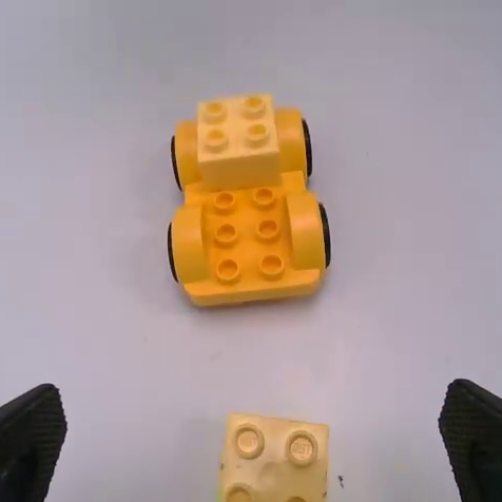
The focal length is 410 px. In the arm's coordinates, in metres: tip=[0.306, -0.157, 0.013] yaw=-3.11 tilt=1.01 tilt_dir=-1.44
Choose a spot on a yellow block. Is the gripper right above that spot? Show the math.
Yellow block: at (274, 458)
Where the gripper would land: (269, 429)
Error right in the image ≈ 0.001 m
Error up in the image ≈ -0.008 m
Image right, in the arm's axes = (cos(yaw), sin(yaw)) = (cos(-3.11), sin(-3.11)) = (-1.000, -0.032)
Image up, in the arm's axes = (-sin(yaw), cos(yaw)) = (0.032, -1.000)
Move = error right × image right + error up × image up = 0.001 × (-1.000, -0.032) + (-0.008) × (0.032, -1.000) = (-0.001, 0.008) m
Goal = tip + move = (0.306, -0.157) + (-0.001, 0.008) = (0.305, -0.149) m
Length of the move = √((-0.001)² + 0.008²) = 0.008 m
Lined up (within 0.02 m)? 0.008 < 0.02, so yes
